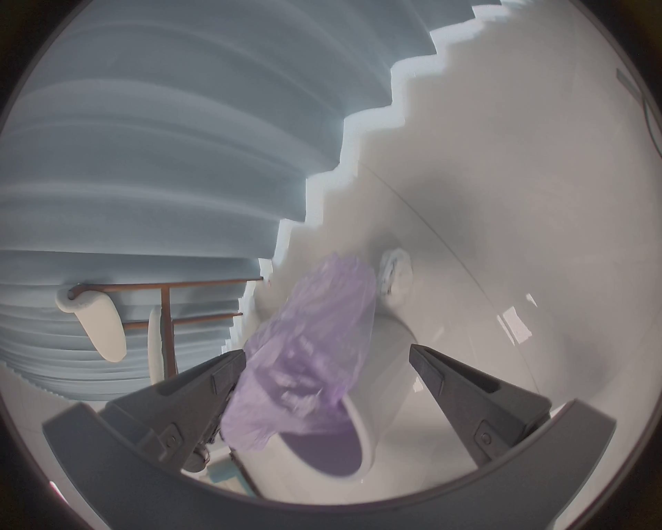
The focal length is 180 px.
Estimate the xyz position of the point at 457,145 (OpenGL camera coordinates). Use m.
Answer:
(0.224, 0.212, -0.236)

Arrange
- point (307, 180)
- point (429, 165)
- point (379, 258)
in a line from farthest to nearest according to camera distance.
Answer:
point (307, 180), point (379, 258), point (429, 165)

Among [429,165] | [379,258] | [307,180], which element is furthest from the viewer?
[307,180]

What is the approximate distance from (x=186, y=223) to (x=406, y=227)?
538mm

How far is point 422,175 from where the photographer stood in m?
0.289

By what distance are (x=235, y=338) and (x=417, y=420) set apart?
3.384 ft

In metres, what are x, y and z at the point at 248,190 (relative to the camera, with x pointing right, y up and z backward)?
(-0.181, 0.165, -0.355)

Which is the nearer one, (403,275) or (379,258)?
(403,275)

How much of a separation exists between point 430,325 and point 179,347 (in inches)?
47.33

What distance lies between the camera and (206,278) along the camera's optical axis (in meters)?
0.539

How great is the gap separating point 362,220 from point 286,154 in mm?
241

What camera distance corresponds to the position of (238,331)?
0.927 meters

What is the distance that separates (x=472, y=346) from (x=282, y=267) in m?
0.584

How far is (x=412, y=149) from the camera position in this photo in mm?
296

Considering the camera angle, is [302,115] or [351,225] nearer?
[302,115]

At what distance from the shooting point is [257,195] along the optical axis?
1.223 ft

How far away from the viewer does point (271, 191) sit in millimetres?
396

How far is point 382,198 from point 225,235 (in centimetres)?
44.5

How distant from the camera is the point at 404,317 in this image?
32.9cm

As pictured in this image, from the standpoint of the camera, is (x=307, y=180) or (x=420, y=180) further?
(x=307, y=180)

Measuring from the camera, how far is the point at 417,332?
31.0 centimetres

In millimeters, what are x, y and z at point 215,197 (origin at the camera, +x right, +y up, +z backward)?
(-231, 137, -306)

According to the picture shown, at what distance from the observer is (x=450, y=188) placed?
0.257 m
